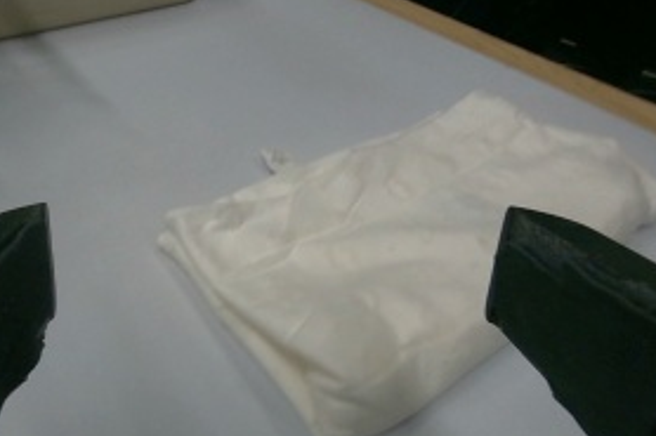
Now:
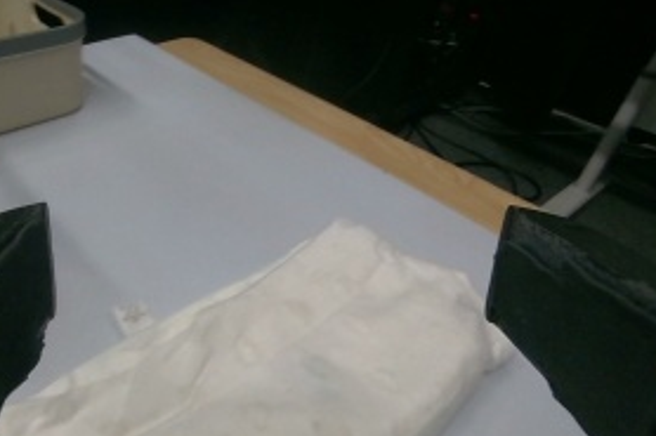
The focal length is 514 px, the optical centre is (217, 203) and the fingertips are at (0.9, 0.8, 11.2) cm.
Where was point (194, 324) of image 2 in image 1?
[346, 161]
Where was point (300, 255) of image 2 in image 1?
[440, 120]
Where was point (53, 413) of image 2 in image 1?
[224, 218]
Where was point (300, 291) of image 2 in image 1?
[444, 147]
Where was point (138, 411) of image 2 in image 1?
[301, 225]
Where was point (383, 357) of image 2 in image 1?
[538, 198]
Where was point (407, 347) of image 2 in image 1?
[561, 192]
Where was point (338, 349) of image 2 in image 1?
[490, 191]
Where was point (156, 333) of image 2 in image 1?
[306, 170]
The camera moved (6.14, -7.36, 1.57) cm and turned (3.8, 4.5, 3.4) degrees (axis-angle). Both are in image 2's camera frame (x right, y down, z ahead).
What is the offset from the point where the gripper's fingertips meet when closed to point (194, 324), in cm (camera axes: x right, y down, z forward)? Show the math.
Match in image 1: (346, 161)
Lens distortion: small
Without the rotation = (346, 161) rotated by (-3.8, -4.5, -3.4) degrees = (302, 189)
Disparity in y = 189 - 324 = -135 px
Pixels from centre = 189 - 203 = -14 px
Depth = (focal length * move down - pixels from centre * move ahead) / disparity = (514 * (-7.36) - (-14) * 1.57) / (-135) = (-3783.04 - (-21.98)) / (-135) = -3761.06 / (-135) = 27.9 cm
Right of the camera = (x - centre x) * depth / focal length = (194 - 217) * 27.9 / 514 = -1.2 cm
Down from the camera = (y - centre y) * depth / focal length = (324 - 203) * 27.9 / 514 = 6.6 cm
Offset = (right, down, depth) - fingertips = (-1.2, 6.6, 27.9) - (0.9, 0.8, 11.2) = (-2.1, 5.8, 16.7) cm
Between the fingers? no
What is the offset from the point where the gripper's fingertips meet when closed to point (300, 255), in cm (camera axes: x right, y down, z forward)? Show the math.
Match in image 1: (440, 120)
Lens distortion: small
Without the rotation = (440, 120) rotated by (-3.8, -4.5, -3.4) degrees = (388, 145)
Disparity in y = 145 - 255 = -110 px
Pixels from centre = 145 - 203 = -58 px
Depth = (focal length * move down - pixels from centre * move ahead) / disparity = (514 * (-7.36) - (-58) * 1.57) / (-110) = (-3783.04 - (-91.06)) / (-110) = -3691.98 / (-110) = 33.6 cm
Right of the camera = (x - centre x) * depth / focal length = (300 - 217) * 33.6 / 514 = 5.4 cm
Down from the camera = (y - centre y) * depth / focal length = (255 - 203) * 33.6 / 514 = 3.4 cm
Offset = (right, down, depth) - fingertips = (5.4, 3.4, 33.6) - (0.9, 0.8, 11.2) = (4.5, 2.6, 22.4) cm
Between the fingers? no
